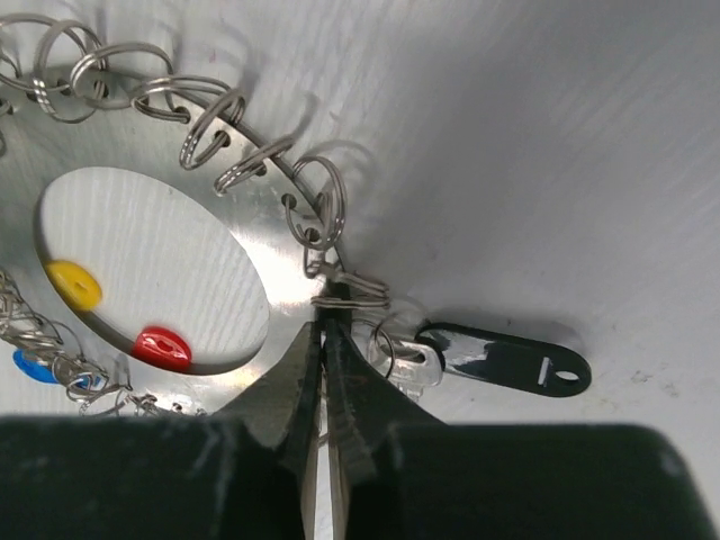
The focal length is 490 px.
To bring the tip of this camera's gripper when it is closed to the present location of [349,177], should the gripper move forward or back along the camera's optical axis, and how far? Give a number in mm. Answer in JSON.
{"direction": "back", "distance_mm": 26}

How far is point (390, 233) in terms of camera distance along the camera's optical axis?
0.13 meters

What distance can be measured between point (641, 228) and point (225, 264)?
11.2 centimetres

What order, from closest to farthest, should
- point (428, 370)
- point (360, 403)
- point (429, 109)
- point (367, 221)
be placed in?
point (360, 403) < point (429, 109) < point (367, 221) < point (428, 370)

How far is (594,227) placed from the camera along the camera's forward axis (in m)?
0.12

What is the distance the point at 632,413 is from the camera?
150 mm

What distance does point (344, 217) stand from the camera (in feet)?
0.42

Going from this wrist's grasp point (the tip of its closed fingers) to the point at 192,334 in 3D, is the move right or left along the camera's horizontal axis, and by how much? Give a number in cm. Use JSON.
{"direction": "left", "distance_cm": 5.0}

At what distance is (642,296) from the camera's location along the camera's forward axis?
0.12 m

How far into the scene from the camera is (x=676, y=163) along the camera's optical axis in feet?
0.34

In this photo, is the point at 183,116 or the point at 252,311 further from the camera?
the point at 252,311

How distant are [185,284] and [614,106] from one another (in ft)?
0.43

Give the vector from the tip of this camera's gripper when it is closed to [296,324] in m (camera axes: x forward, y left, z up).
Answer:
(0.006, 0.009, 0.002)

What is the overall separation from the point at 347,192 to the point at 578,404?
0.10 metres

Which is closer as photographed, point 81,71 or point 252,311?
point 81,71

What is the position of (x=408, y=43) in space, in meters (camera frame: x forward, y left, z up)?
(0.101, -0.010, 0.047)

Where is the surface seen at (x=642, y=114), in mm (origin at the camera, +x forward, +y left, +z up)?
(100, -56, 31)

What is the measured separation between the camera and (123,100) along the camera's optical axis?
4.73 inches

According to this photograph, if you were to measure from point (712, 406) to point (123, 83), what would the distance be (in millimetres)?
181

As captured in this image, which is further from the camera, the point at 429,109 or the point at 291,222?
the point at 291,222

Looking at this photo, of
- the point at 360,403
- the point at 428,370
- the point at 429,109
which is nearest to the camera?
the point at 360,403

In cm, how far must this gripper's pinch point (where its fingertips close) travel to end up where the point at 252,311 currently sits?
2.7

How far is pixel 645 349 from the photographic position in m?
0.14

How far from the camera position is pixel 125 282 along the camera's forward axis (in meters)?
0.17

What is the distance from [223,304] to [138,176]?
0.162ft

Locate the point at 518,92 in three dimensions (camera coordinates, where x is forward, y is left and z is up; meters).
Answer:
(0.102, -0.032, 0.036)

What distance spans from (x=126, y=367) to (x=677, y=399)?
19.3 cm
